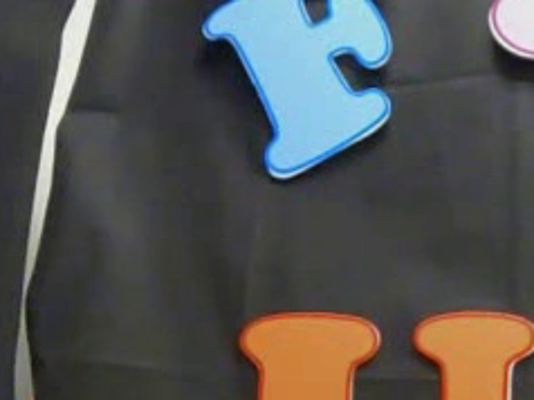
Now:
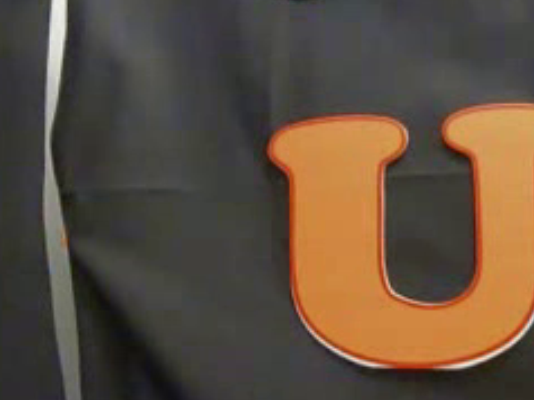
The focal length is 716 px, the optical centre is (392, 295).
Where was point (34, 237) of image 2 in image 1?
[3, 396]
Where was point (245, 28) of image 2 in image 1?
[227, 206]
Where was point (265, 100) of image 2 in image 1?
[241, 284]
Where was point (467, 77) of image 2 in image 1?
[443, 280]
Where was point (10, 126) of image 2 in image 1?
out of view
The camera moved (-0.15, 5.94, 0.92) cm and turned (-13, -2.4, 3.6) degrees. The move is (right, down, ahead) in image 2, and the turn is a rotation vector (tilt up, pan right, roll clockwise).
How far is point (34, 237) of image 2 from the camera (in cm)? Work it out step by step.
Match in image 1: (3, 396)
Lens distortion: too large to triangulate
Depth by eye ≈ 73.7 cm
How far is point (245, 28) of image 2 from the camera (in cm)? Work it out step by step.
Match in image 1: (227, 206)
Lens distortion: too large to triangulate
Depth by eye ≈ 73.1 cm
